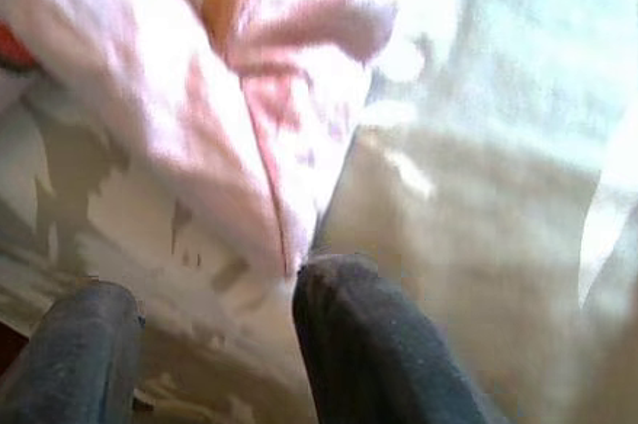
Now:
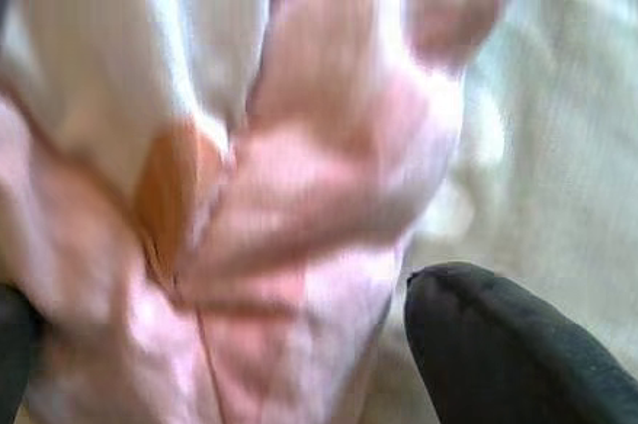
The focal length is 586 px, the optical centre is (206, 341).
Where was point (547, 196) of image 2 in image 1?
[476, 50]
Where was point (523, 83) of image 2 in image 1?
out of view
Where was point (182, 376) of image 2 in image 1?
[235, 112]
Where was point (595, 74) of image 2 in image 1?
out of view
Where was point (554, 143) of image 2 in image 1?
[483, 20]
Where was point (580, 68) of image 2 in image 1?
out of view
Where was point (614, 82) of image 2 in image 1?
out of view
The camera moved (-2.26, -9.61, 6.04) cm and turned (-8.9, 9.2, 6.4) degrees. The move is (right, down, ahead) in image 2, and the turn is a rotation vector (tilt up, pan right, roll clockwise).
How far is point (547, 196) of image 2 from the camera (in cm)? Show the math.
Match in image 1: (476, 50)
Lens distortion: small
With the camera's turn undone = (476, 50) rotated by (8.9, -9.2, -6.4) degrees = (349, -78)
Shift in y = -78 − 196 = -274 px
Pixels from centre = -78 − 341 = -419 px
Depth = (focal length × move down − pixels from centre × move ahead) / shift = (586 × (-9.61) − (-419) × 6.04) / (-274) = (-5631.46 − (-2530.76)) / (-274) = -3100.7 / (-274) = 11.3 cm
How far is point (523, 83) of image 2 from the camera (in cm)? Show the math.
Match in image 1: out of view, so can't triangulate
Estimated depth ≈ 11.2 cm
